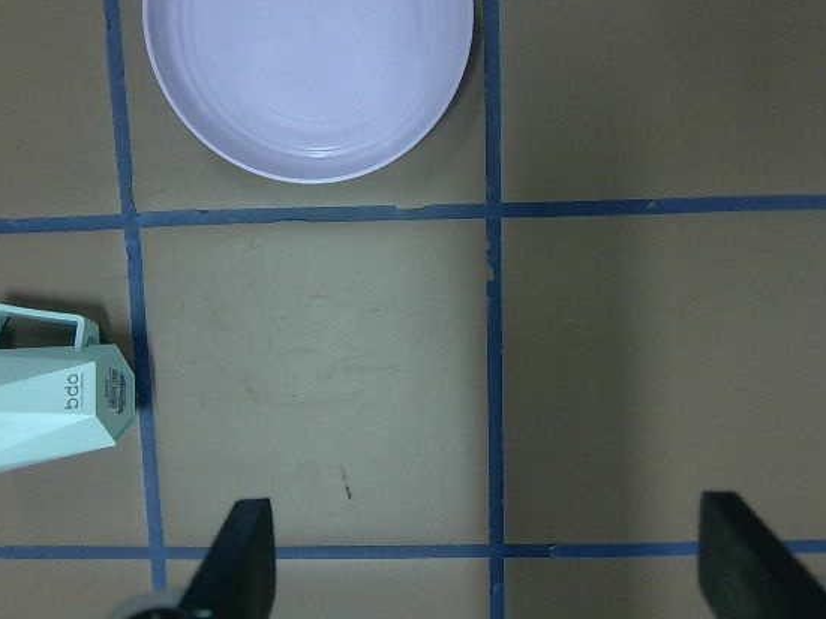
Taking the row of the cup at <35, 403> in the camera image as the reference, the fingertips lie below it.
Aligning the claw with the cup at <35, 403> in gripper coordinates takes 248 mm left and 55 mm down.
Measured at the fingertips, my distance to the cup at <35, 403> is 353 mm.
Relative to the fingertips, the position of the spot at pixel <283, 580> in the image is lower.
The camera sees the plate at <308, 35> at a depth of 436 mm.
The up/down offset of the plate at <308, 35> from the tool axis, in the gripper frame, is 167 mm up.
